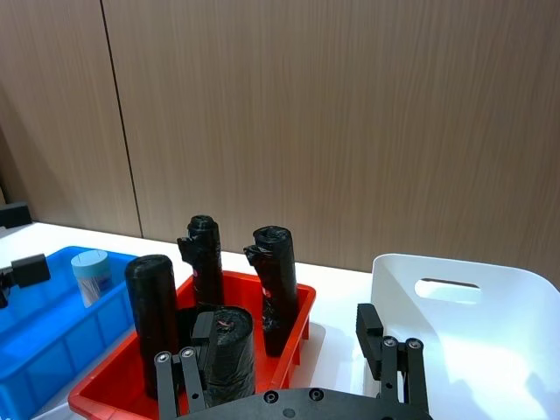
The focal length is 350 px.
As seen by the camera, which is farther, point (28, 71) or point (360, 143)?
point (28, 71)

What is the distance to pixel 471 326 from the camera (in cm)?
44.2

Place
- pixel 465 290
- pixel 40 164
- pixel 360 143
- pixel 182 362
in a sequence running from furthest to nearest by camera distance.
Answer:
pixel 40 164 > pixel 360 143 > pixel 465 290 > pixel 182 362

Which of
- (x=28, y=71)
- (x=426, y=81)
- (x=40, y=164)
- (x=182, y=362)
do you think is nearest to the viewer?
(x=182, y=362)

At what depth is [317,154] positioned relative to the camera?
0.575 metres

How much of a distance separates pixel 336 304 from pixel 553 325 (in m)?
0.268

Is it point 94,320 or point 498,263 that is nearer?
point 94,320

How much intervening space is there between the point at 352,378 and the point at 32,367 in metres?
0.345

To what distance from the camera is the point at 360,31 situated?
49.2cm

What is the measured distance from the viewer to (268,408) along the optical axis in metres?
0.103

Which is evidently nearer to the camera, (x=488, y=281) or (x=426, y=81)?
(x=488, y=281)

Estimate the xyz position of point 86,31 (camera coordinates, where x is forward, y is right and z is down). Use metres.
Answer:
(0.616, -0.347, -0.324)

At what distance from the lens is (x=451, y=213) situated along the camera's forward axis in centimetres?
54.2

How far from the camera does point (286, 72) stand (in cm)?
54.4

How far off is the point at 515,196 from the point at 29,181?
977 mm

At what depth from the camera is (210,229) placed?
0.432 metres

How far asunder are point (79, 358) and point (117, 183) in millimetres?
408

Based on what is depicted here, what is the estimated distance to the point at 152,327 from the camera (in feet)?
1.112

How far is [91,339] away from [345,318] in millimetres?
338

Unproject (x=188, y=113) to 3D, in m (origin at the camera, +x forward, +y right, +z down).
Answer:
(0.621, -0.162, -0.176)

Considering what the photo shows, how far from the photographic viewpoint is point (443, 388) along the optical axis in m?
0.387

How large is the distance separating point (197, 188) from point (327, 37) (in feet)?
1.160

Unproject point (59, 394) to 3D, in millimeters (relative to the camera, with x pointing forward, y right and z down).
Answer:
(380, -244, 205)
